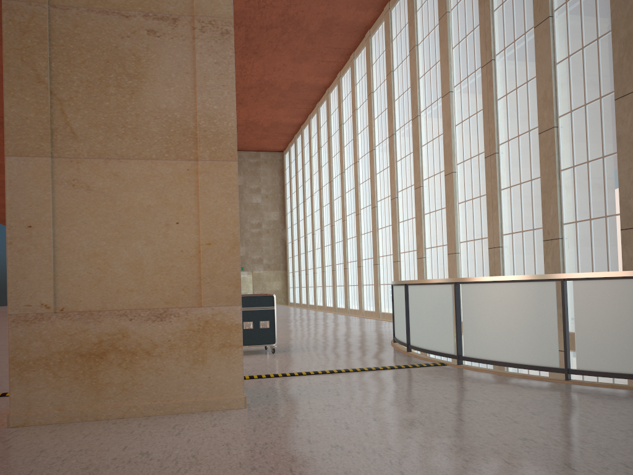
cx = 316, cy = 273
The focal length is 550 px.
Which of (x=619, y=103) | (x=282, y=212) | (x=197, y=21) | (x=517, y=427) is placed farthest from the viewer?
(x=282, y=212)

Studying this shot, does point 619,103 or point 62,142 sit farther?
point 619,103

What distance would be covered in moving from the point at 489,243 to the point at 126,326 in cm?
1644

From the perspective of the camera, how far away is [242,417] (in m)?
7.20

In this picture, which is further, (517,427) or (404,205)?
(404,205)

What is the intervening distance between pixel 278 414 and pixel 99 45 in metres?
5.58

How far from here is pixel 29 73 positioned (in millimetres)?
7246

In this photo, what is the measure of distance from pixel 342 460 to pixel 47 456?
3106 mm

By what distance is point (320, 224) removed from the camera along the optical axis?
1839 inches

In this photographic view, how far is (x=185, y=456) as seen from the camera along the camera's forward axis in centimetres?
558

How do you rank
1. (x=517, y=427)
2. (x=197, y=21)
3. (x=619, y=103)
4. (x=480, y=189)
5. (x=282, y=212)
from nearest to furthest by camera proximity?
1. (x=517, y=427)
2. (x=197, y=21)
3. (x=619, y=103)
4. (x=480, y=189)
5. (x=282, y=212)

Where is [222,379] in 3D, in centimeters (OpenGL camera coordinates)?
(-132, -149, -770)

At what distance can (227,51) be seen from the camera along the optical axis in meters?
7.87

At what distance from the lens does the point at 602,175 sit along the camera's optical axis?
607 inches

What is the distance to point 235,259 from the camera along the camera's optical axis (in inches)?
307

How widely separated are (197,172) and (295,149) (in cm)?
4994

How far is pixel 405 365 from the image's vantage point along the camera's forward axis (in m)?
11.0

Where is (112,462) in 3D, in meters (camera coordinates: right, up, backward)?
(-2.04, -1.88, -5.46)

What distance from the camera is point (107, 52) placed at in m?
7.51

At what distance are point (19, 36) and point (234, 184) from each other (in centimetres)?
337

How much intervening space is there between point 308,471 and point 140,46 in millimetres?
6103

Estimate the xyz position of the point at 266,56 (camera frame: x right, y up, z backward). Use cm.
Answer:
(-340, 1463, -3694)
